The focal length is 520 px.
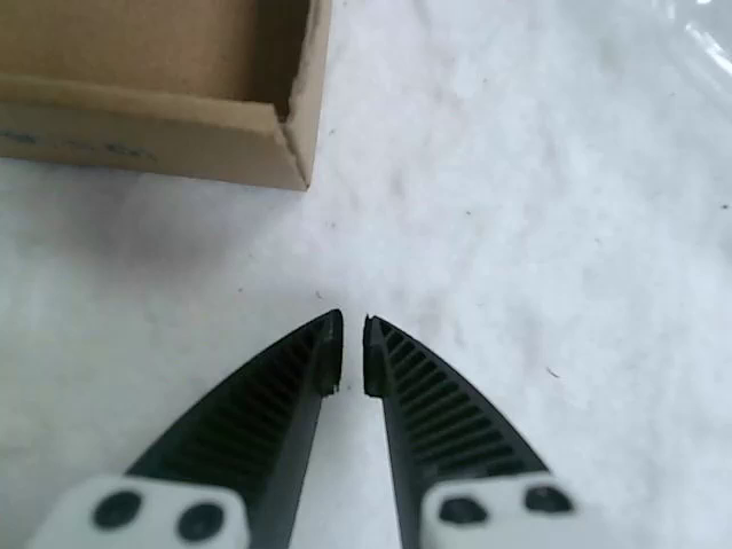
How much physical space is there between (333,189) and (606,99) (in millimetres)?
93

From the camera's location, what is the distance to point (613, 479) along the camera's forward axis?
16.3cm

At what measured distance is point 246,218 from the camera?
163mm

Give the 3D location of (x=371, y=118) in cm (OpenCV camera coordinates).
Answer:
(0.2, -5.1, 16.8)

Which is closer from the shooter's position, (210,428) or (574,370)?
(210,428)

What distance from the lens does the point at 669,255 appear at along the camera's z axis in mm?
170

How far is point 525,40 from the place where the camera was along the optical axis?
17.3 cm

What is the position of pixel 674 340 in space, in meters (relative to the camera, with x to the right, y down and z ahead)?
(0.098, 0.021, 0.167)

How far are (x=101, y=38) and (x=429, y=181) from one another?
0.112 meters

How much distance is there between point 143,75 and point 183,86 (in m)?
0.013

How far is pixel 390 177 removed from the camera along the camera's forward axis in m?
0.165

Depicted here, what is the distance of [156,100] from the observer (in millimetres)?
98

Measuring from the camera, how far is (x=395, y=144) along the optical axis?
0.547ft

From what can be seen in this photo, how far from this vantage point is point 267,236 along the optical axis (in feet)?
0.535

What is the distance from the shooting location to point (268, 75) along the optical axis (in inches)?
6.40

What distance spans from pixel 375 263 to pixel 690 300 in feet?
0.333

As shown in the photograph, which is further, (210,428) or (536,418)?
(536,418)

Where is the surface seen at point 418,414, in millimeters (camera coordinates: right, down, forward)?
(10, 27, 102)

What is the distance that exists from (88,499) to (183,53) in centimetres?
13.4

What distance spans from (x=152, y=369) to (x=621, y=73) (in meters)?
0.176
